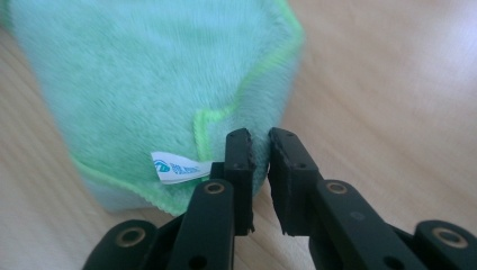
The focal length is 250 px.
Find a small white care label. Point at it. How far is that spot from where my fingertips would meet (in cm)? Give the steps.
Where the fingertips would meet: at (257, 149), depth ≈ 11.2 cm
Small white care label: at (178, 169), depth ≈ 11.2 cm
Forward = object depth − fingertip depth = 11.2 − 11.2 = 0.0 cm
Right of the fingertips ≈ -3.6 cm
Down from the fingertips ≈ 0.9 cm
Total distance = √(forward² + right² + down²) = √(0.0² + (-3.6)² + 0.9²) = 3.7 cm
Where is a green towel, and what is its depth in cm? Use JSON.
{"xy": [164, 73], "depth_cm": 15.2}
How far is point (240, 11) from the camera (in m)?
0.174
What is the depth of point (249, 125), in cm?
11.8
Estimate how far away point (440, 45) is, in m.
0.165
